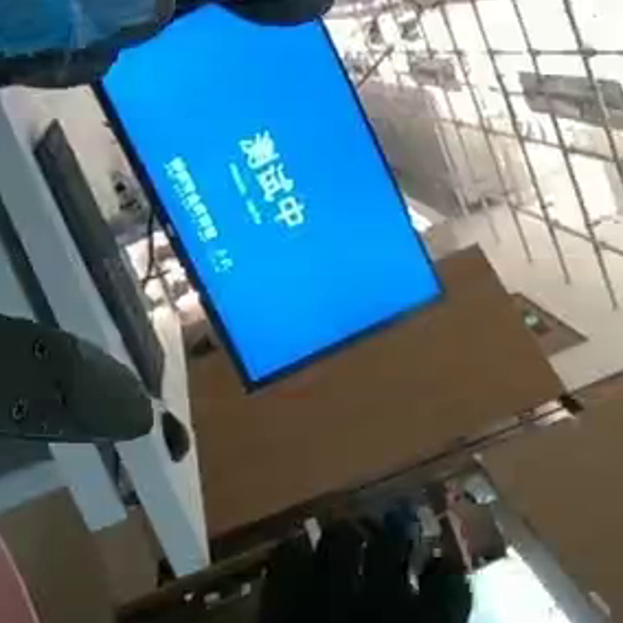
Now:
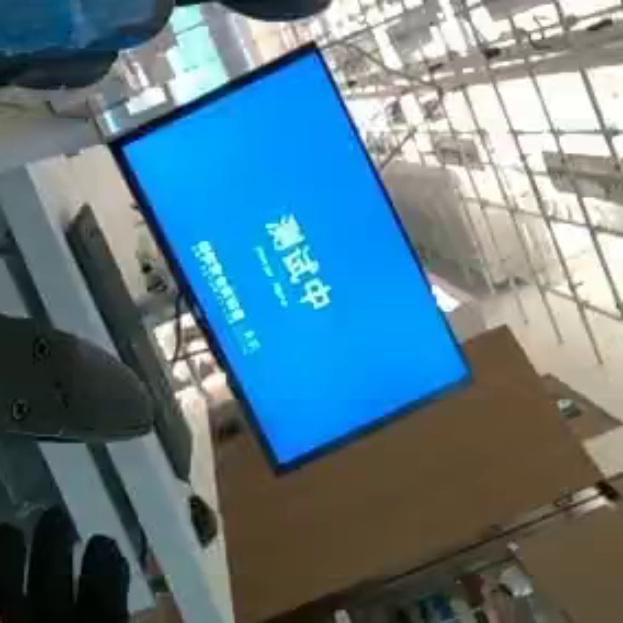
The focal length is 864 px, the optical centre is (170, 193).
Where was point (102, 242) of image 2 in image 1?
[71, 159]
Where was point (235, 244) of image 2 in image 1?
[208, 161]
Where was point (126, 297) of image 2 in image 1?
[99, 218]
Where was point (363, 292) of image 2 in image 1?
[338, 212]
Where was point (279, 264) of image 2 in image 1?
[253, 181]
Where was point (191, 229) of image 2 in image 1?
[164, 145]
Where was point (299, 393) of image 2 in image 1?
[272, 312]
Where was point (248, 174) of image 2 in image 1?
[223, 90]
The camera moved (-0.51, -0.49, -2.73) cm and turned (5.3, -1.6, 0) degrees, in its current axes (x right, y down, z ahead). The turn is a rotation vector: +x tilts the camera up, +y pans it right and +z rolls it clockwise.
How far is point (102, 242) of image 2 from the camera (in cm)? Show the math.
In image 1: (71, 159)
Lens distortion: small
With the camera's turn undone = (71, 159) rotated by (-5.3, 1.6, 0) degrees = (95, 239)
Disparity in x = 95 - 102 = -7 px, too small to triangulate
Estimated depth: about 125.0 cm
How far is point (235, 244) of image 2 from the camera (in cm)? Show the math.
In image 1: (208, 161)
Lens distortion: small
With the camera's turn undone = (208, 161) rotated by (-5.3, 1.6, 0) degrees = (232, 241)
Disparity in x = 232 - 235 = -3 px, too small to triangulate
Estimated depth: about 124.2 cm
